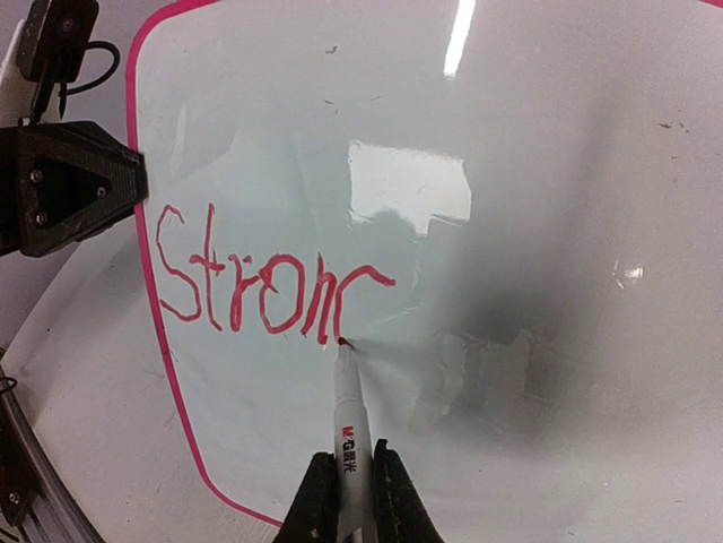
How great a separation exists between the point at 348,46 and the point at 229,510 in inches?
11.91

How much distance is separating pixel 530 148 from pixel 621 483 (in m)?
0.143

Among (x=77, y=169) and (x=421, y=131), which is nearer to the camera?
(x=421, y=131)

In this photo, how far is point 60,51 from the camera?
146 millimetres

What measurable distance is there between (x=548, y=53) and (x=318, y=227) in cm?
9.4

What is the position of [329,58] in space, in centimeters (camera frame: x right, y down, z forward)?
(-0.8, -6.9, 11.3)

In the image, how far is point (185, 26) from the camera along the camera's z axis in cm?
12.4

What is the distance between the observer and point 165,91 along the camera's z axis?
137 millimetres

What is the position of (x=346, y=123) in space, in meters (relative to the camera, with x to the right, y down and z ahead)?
(-0.002, -0.047, 0.119)

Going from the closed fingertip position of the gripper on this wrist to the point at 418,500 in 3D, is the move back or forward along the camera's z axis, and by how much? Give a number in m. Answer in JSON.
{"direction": "back", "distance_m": 0.026}

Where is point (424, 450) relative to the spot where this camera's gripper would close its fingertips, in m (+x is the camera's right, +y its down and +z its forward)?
(0.027, 0.025, 0.057)

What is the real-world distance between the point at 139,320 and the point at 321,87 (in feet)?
1.190

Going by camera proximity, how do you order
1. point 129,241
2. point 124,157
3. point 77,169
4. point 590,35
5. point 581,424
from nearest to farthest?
point 590,35, point 581,424, point 124,157, point 77,169, point 129,241

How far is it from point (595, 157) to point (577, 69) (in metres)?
0.026

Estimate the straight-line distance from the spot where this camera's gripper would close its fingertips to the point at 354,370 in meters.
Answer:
0.044

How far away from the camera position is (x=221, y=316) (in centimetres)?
16.4

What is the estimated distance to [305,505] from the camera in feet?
0.219

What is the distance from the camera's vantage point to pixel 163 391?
322 mm

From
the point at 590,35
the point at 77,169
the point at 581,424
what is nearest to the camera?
the point at 590,35

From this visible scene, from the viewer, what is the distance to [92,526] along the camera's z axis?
0.819 ft

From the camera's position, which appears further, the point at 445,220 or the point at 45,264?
the point at 45,264

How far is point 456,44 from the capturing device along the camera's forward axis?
3.90 inches

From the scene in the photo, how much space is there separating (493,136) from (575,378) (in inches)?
3.41

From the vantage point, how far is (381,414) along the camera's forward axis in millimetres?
151

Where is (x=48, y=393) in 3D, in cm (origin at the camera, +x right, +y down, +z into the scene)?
(-36.8, 14.7, 35.2)

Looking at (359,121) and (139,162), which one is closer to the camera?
(359,121)

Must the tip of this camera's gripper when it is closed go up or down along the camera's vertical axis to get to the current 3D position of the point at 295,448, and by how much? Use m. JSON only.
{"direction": "down", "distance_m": 0.036}
